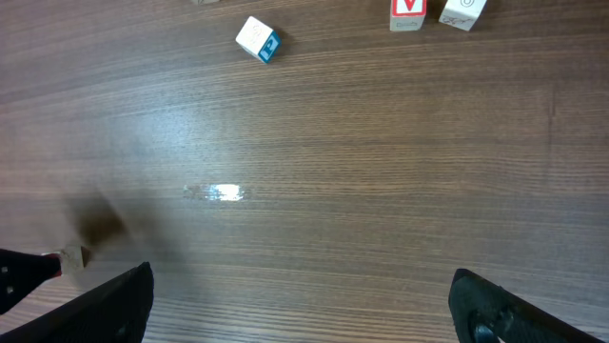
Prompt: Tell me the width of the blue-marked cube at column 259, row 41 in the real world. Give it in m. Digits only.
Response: 0.041

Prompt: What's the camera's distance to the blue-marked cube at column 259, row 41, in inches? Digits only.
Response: 12.4

